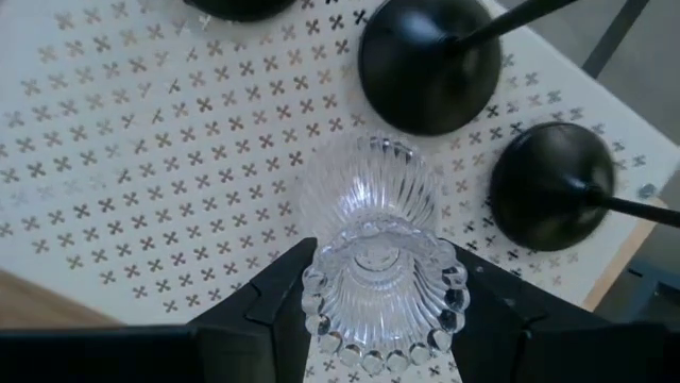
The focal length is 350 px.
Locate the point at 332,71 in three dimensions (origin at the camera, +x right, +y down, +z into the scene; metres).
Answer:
(-0.007, -0.055, 0.159)

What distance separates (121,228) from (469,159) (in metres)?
0.169

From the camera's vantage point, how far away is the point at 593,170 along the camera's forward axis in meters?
0.164

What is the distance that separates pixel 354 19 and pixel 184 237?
12.8 centimetres

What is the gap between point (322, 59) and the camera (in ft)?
0.518

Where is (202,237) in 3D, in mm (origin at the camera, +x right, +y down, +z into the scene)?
(-68, 22, 162)

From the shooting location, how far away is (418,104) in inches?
6.17

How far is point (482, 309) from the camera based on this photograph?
72mm

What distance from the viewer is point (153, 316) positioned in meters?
0.164

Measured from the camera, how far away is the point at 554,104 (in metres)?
0.174

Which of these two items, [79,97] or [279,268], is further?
[79,97]

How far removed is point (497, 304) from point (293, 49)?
0.135 metres

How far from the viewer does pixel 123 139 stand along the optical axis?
0.151 meters

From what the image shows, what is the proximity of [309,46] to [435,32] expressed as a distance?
0.182 ft

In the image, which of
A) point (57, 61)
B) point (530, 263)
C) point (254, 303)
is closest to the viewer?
point (254, 303)

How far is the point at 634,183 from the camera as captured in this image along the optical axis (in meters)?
0.188

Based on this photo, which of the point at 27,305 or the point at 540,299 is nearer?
the point at 540,299

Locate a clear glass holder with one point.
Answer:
(374, 239)
